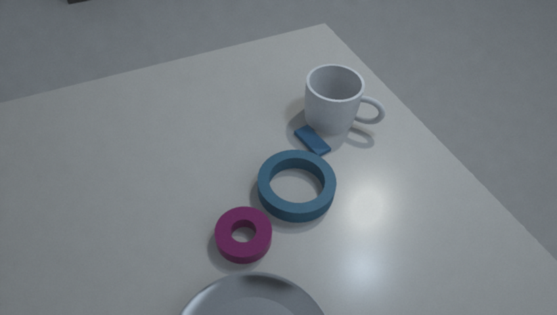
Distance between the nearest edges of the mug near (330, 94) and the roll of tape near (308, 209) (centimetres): 6.4
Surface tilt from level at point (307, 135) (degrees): 0
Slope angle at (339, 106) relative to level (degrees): 89
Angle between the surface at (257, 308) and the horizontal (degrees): 0
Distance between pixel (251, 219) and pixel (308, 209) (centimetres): 7.3
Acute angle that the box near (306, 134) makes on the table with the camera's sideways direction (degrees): 55
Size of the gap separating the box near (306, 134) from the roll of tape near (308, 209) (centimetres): 1.3
